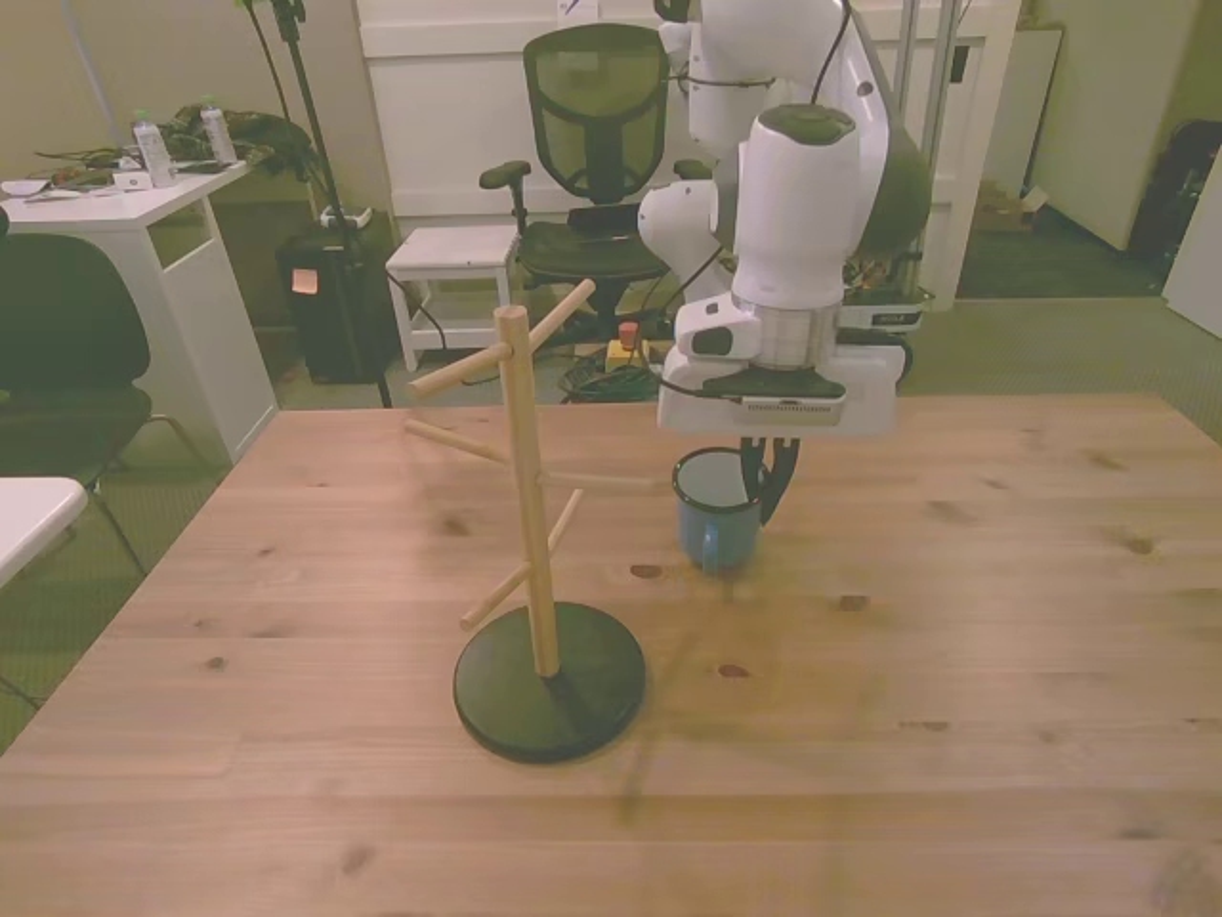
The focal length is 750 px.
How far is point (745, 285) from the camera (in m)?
0.573
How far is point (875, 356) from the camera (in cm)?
60.5
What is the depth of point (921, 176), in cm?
59.8
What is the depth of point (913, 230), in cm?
61.4
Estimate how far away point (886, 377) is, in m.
0.608
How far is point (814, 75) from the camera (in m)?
0.700
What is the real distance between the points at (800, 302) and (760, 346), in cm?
4.5
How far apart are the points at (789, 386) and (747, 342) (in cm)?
6.6
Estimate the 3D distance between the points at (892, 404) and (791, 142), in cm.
22.9
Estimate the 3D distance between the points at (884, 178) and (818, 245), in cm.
11.6
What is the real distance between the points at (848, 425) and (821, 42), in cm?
34.6
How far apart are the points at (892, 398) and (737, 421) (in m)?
0.126
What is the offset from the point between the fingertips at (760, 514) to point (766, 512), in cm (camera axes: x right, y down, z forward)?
0.2, -0.3, -1.5
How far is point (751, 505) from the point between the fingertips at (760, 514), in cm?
2.4
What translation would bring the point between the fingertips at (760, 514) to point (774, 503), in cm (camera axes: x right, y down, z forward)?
0.8, -1.2, -2.1
